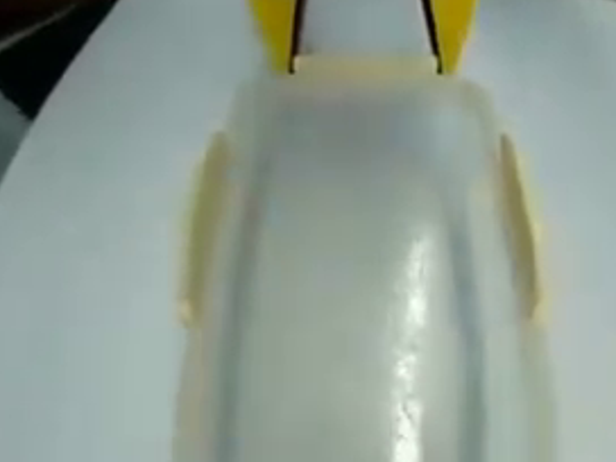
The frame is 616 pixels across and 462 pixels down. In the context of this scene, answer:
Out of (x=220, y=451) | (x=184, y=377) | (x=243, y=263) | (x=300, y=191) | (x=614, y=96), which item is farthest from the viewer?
(x=614, y=96)

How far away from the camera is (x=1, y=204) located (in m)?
0.257

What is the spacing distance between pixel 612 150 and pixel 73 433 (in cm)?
35.6

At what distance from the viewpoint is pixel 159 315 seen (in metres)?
0.211

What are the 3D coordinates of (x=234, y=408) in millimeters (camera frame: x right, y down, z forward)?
(-30, 68, 177)

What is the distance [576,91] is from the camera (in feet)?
1.028

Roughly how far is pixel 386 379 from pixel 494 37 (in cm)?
30.2

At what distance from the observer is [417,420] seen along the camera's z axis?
171 millimetres

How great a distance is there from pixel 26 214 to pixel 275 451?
20.2cm

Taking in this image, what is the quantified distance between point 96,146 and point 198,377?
170 mm

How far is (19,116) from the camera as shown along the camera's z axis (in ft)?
0.973

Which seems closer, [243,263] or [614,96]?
[243,263]

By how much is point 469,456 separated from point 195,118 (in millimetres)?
240

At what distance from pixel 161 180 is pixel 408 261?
14.2 centimetres

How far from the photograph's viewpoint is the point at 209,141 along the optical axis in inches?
10.81

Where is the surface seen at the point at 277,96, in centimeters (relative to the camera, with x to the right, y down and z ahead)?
(-2.0, -8.5, 29.2)

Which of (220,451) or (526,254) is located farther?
(526,254)

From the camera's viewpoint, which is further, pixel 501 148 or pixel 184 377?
pixel 501 148

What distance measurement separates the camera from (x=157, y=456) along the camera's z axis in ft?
0.573

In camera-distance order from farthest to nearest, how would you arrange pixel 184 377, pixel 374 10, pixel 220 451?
pixel 374 10, pixel 184 377, pixel 220 451

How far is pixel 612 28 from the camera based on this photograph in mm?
390

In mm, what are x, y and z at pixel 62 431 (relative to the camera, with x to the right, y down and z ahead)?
(-112, 84, 180)

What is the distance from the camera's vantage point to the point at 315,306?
0.200 metres
